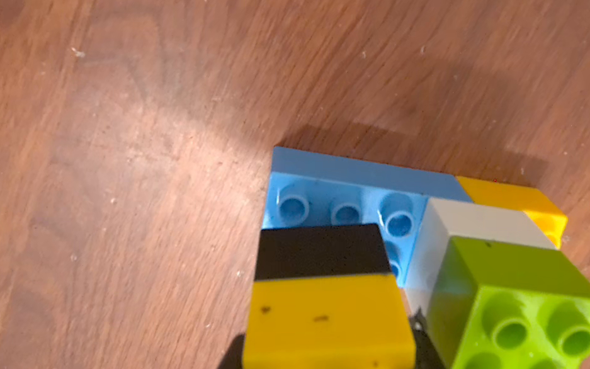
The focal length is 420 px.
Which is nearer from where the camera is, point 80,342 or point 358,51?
point 358,51

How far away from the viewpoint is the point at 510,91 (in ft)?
0.431

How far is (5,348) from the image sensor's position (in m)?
0.173

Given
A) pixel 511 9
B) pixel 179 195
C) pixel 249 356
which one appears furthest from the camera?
pixel 179 195

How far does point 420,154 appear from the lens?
14.1 centimetres

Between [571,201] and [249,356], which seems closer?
[249,356]

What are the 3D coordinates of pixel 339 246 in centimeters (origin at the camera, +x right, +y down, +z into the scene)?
(1.0, 1.2, 9.7)

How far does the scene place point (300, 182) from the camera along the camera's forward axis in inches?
4.80

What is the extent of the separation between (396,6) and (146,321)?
0.135 metres

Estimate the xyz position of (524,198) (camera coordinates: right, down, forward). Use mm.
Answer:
(76, 4, 134)

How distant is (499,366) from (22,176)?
14.4 centimetres

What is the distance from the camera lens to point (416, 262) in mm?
125

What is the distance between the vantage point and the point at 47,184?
0.145 m

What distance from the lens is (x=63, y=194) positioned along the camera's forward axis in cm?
14.7

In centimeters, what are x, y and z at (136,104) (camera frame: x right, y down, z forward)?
(-4.7, -2.4, 13.4)

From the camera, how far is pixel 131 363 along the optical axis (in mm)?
177

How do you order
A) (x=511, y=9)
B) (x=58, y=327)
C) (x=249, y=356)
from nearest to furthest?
1. (x=249, y=356)
2. (x=511, y=9)
3. (x=58, y=327)

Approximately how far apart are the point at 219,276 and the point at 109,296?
3.9 centimetres

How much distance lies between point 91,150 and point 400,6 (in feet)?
0.343

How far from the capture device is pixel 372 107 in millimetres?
134

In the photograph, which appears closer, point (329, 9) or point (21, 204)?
point (329, 9)

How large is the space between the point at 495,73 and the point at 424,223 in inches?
2.05

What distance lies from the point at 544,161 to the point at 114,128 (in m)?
0.144
